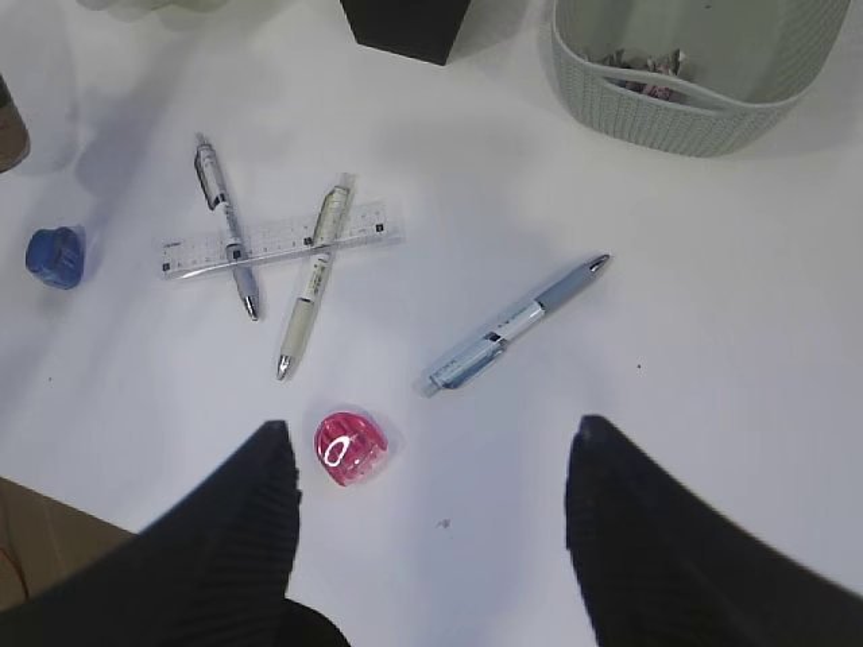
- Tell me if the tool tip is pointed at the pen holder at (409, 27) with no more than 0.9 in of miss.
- no
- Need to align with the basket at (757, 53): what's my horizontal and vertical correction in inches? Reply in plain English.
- Go 9.0 in to the right and 1.5 in up.
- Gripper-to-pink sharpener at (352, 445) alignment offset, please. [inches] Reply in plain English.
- 1.6 in to the left and 6.9 in down to line up with the pink sharpener at (352, 445).
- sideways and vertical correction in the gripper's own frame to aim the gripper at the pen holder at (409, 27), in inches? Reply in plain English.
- The in-plane displacement from the gripper axis to the pen holder at (409, 27) amounts to 0.2 in to the left and 2.1 in up.
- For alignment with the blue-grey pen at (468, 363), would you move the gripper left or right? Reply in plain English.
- It's right for the blue-grey pen at (468, 363).
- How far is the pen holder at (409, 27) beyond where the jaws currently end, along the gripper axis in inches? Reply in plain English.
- About 15.4 in along the axis.
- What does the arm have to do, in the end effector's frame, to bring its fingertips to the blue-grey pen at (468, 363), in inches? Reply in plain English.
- Measured from the fingertips in the end effector's frame, the blue-grey pen at (468, 363) lies 1.2 in to the right, 5.3 in down and 10.2 in forward.
